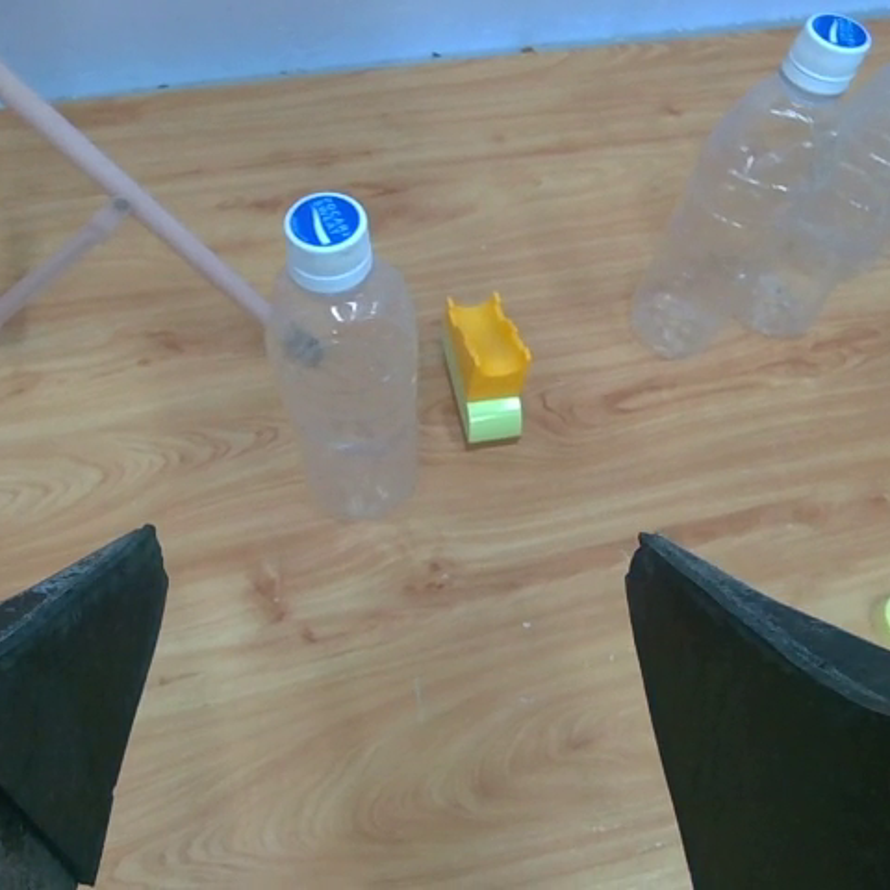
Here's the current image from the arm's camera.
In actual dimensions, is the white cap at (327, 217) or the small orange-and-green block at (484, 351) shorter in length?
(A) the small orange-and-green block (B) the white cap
(B) the white cap
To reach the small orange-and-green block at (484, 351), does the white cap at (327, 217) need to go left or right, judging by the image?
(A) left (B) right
(B) right
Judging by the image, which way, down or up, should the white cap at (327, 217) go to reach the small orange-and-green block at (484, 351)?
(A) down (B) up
(A) down
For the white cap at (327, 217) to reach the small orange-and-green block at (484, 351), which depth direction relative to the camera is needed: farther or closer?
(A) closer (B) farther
(B) farther
